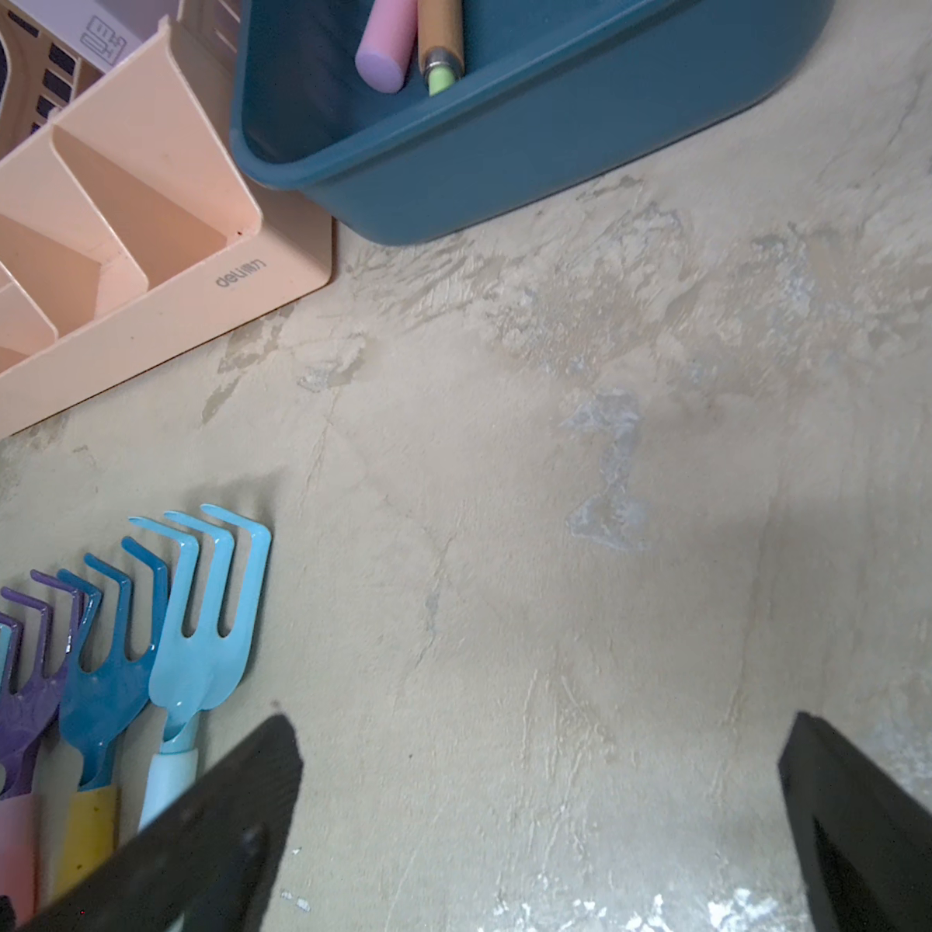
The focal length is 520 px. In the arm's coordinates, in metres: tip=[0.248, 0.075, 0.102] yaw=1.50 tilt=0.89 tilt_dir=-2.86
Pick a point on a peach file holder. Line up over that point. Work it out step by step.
Peach file holder: pixel (161, 273)
Going straight down, the gripper lands at: (651, 721)
Offset right in the picture ≈ -0.239 m
Offset up in the picture ≈ 0.197 m
Picture right, in the arm's axes = (cos(yaw), sin(yaw)) = (cos(1.50), sin(1.50)) = (0.071, 0.997)
Picture up, in the arm's axes = (-sin(yaw), cos(yaw)) = (-0.997, 0.071)
Move = offset right × picture right + offset up × picture up = -0.239 × (0.071, 0.997) + 0.197 × (-0.997, 0.071) = (-0.213, -0.224) m
Target = tip + move = (0.248, 0.075) + (-0.213, -0.224) = (0.035, -0.149) m
Distance to move = √((-0.213)² + (-0.224)²) = 0.309 m
Lined up to begin with (within 0.02 m)? 0.309 ≥ 0.02, so no
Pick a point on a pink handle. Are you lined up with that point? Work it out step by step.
Pink handle: pixel (11, 832)
Going straight down, the gripper lands at: (651, 721)
Offset right in the picture ≈ -0.335 m
Offset up in the picture ≈ -0.063 m
Picture right, in the arm's axes = (cos(yaw), sin(yaw)) = (cos(1.50), sin(1.50)) = (0.071, 0.997)
Picture up, in the arm's axes = (-sin(yaw), cos(yaw)) = (-0.997, 0.071)
Move = offset right × picture right + offset up × picture up = -0.335 × (0.071, 0.997) + (-0.063) × (-0.997, 0.071) = (0.039, -0.338) m
Target = tip + move = (0.248, 0.075) + (0.039, -0.338) = (0.287, -0.263) m
Distance to move = √(0.039² + (-0.338)²) = 0.340 m
Lined up (within 0.02 m)? 0.340 ≥ 0.02, so no
